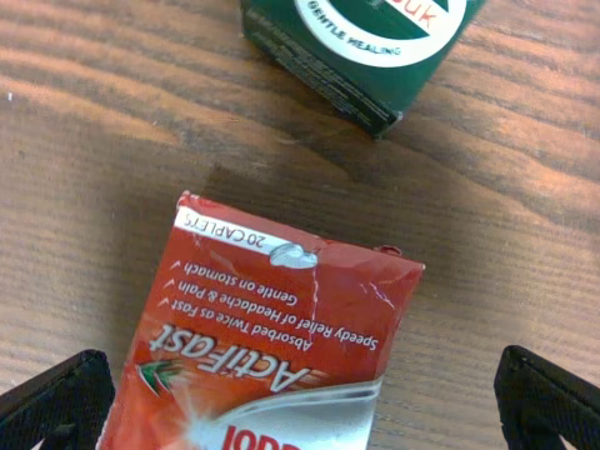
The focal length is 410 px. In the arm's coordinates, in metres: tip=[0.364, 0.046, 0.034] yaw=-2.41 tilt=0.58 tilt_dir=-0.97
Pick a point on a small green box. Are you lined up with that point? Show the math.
Small green box: at (361, 48)
Going straight down, the gripper lands at: (289, 364)
Gap right in the image ≈ 0.021 m
Gap up in the image ≈ 0.091 m
Image right, in the arm's axes = (cos(yaw), sin(yaw)) = (cos(-2.41), sin(-2.41)) = (-0.744, -0.668)
Image up, in the arm's axes = (-sin(yaw), cos(yaw)) = (0.668, -0.744)
Move = gap right · image right + gap up · image up = 0.021 · (-0.744, -0.668) + 0.091 · (0.668, -0.744) = (0.045, -0.082) m
Target = tip + move = (0.364, 0.046) + (0.045, -0.082) = (0.409, -0.036) m
Distance to move = √(0.045² + (-0.082)²) = 0.094 m
Lined up (within 0.02 m)? 0.094 ≥ 0.02, so no
